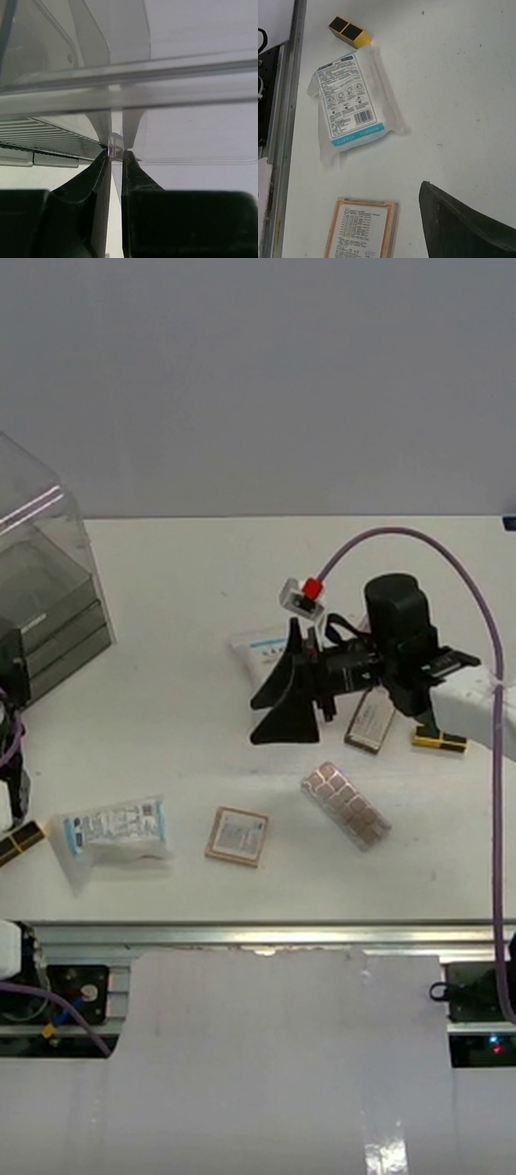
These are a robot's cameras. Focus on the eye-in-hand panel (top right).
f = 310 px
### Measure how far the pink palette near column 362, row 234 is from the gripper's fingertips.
176 millimetres

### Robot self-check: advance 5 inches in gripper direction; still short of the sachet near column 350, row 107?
yep

